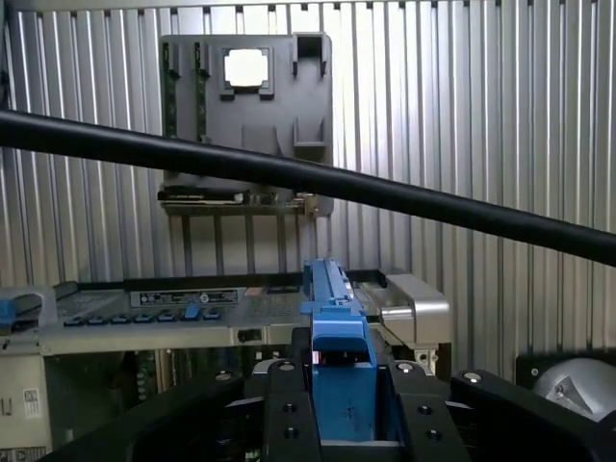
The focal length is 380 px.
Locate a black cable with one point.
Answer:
[289, 173]

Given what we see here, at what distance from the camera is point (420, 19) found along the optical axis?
0.46 metres

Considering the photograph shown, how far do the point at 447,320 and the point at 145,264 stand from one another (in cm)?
35.8

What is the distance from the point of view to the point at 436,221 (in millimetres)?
481

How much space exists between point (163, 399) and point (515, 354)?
0.53 meters

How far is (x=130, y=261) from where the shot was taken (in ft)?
1.55

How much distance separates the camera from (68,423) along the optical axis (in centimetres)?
34.4

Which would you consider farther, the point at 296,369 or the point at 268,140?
the point at 268,140

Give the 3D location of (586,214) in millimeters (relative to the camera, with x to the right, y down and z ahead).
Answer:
(360, -27, 483)

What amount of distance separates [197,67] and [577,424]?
1.504 feet

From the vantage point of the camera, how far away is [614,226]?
48.3 cm

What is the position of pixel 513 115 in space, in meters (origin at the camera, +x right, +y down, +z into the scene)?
(0.259, -0.150, 0.473)

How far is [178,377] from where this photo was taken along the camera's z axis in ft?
1.53

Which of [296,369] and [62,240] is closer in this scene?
[296,369]

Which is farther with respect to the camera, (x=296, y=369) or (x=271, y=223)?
(x=271, y=223)

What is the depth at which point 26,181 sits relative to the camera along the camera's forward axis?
0.46 m

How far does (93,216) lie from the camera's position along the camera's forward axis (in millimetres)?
468

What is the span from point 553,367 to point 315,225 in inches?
14.33
